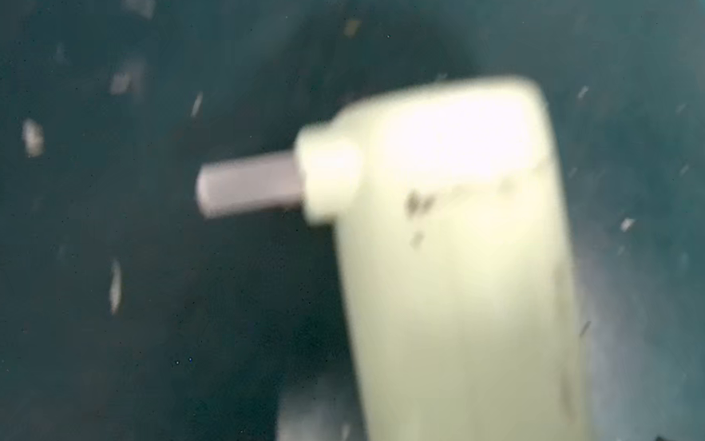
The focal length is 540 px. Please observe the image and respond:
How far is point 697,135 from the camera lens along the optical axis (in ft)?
0.346

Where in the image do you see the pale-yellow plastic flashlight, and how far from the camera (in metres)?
[453,288], 0.072 metres

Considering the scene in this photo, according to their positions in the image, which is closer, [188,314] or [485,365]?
[485,365]

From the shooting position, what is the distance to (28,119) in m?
0.101

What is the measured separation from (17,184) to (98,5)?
0.031m

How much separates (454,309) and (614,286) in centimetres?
5.8

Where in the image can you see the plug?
(245, 189)

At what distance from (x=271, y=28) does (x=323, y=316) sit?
5.1 centimetres

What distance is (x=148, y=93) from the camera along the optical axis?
0.330 feet

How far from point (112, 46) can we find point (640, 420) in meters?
0.128

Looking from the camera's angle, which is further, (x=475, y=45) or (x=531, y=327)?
(x=475, y=45)

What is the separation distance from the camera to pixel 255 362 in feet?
0.360

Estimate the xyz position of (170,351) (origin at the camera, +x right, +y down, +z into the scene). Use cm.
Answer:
(-3.1, 2.2, 10.9)

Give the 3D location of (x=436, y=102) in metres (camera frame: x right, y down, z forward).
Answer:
(0.011, -0.015, 0.069)

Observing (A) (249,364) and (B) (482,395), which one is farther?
(A) (249,364)

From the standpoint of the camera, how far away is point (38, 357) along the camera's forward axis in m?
0.108

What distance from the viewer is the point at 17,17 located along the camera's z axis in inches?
3.86

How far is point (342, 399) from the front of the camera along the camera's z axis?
0.367ft

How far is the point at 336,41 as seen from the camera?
0.100m
